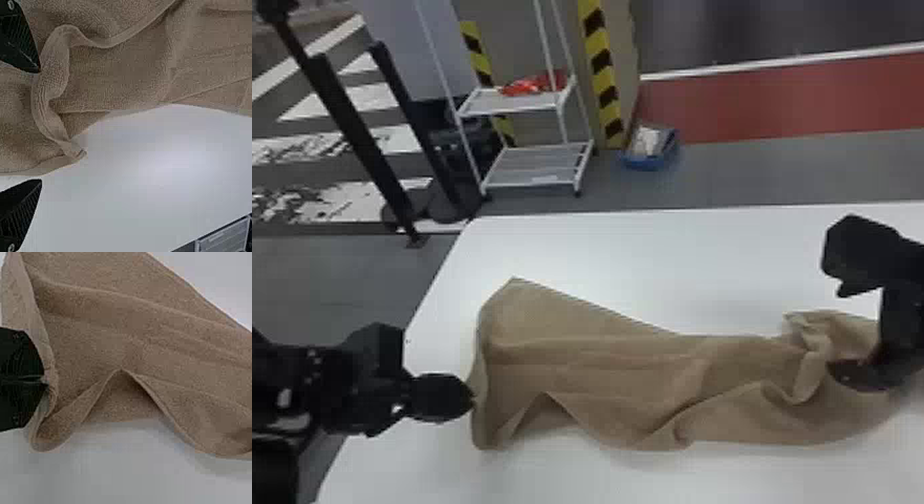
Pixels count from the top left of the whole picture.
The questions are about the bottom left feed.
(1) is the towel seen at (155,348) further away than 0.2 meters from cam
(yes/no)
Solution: yes
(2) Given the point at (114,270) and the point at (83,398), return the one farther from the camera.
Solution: the point at (114,270)
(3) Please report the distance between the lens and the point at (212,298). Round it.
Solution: 0.38 meters
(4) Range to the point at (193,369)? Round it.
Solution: 0.33 meters
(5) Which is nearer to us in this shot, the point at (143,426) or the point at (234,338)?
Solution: the point at (143,426)
